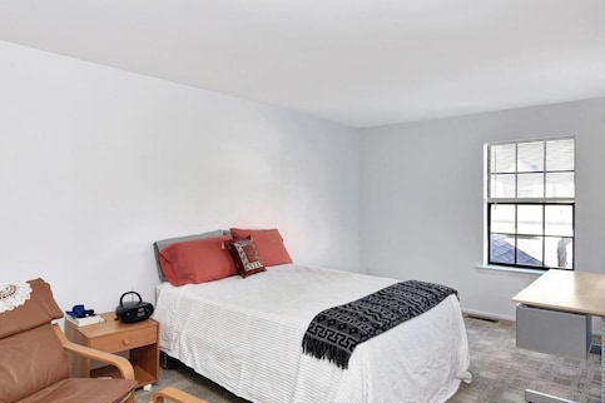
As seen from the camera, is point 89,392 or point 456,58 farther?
point 456,58

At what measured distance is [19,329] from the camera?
234cm

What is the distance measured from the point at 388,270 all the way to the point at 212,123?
3.30m

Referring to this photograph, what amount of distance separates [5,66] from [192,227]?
6.42 ft

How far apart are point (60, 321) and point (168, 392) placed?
61.2 inches

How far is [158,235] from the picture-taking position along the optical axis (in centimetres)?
369

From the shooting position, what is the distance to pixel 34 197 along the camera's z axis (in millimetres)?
2900

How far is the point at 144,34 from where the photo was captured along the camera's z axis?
2.63m

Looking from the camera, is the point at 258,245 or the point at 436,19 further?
the point at 258,245

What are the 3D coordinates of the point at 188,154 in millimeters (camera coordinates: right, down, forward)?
(-1084, -446, 3925)

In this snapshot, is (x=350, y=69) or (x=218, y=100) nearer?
(x=350, y=69)

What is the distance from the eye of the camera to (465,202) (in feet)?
17.4

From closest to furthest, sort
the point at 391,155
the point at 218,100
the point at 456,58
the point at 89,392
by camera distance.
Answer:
the point at 89,392 → the point at 456,58 → the point at 218,100 → the point at 391,155

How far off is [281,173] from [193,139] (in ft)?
4.18

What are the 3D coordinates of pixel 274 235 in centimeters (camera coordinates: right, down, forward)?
(-30, 36, 446)

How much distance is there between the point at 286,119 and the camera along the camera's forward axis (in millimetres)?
4978

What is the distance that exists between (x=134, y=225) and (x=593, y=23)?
3.49 metres

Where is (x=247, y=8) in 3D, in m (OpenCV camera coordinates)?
(-0.31, -1.06, 2.27)

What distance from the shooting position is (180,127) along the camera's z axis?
12.6 feet

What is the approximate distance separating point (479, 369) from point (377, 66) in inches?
101

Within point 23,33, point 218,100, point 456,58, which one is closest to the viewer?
point 23,33

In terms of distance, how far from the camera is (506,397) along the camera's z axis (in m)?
3.09

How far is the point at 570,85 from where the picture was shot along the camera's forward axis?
13.0 ft
